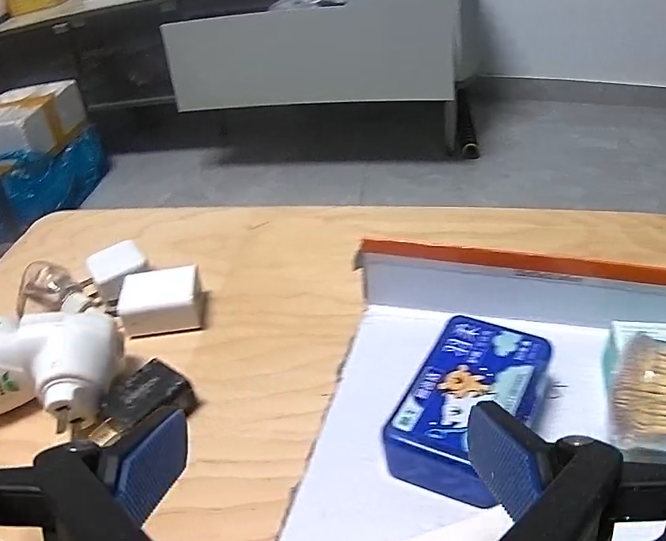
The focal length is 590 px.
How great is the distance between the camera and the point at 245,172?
1.375 meters

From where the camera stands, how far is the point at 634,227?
16.39 inches

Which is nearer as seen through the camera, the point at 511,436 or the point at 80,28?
the point at 511,436

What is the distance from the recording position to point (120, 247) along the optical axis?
40.6 centimetres

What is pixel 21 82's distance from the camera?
1367 millimetres

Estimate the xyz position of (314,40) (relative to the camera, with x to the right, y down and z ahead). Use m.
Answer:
(-0.036, -0.454, 1.108)

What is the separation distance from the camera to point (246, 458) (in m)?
0.287

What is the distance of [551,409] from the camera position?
0.288 metres

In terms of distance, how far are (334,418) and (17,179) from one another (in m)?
1.150

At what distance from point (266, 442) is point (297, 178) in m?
1.081

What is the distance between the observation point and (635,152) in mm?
1332

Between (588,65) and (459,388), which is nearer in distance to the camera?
(459,388)

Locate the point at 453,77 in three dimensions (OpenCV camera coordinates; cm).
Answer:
(24.3, -38.9, 112.8)

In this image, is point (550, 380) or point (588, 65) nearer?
point (550, 380)

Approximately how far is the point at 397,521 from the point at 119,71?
141.6cm

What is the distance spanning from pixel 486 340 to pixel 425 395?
46 millimetres

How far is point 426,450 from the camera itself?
9.59 inches
